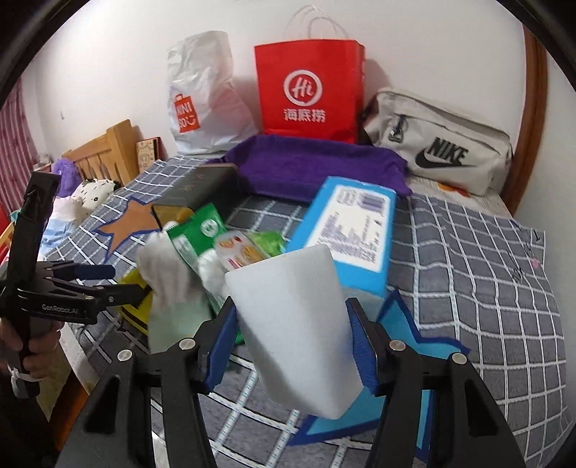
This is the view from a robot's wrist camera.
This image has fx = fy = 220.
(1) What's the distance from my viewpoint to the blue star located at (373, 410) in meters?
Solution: 0.126m
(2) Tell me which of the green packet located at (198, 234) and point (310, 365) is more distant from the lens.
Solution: the green packet located at (198, 234)
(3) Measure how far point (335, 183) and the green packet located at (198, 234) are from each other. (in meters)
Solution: 0.166m
